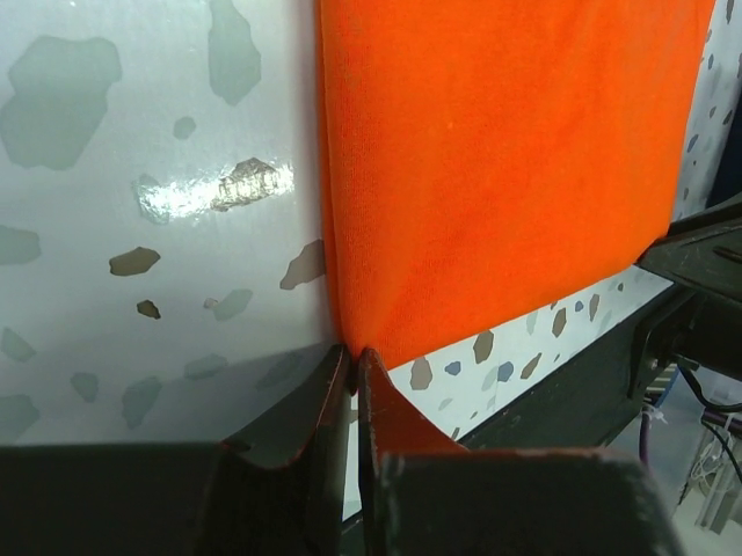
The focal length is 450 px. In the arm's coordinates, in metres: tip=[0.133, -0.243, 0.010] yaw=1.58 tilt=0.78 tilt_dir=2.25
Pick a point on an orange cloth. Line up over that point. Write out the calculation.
Orange cloth: pixel (501, 138)
Going straight down, the gripper lands at: (344, 349)
Error right in the image ≈ 0.059 m
Error up in the image ≈ 0.066 m
Image right, in the arm's axes = (cos(yaw), sin(yaw)) = (cos(1.58), sin(1.58)) = (-0.009, 1.000)
Image up, in the arm's axes = (-sin(yaw), cos(yaw)) = (-1.000, -0.009)
Move = error right × image right + error up × image up = 0.059 × (-0.009, 1.000) + 0.066 × (-1.000, -0.009) = (-0.067, 0.058) m
New position = tip + move = (0.133, -0.243) + (-0.067, 0.058) = (0.066, -0.185) m
Distance to move = √((-0.067)² + 0.058²) = 0.089 m
Lined up before the move (within 0.02 m)? 0.089 ≥ 0.02, so no
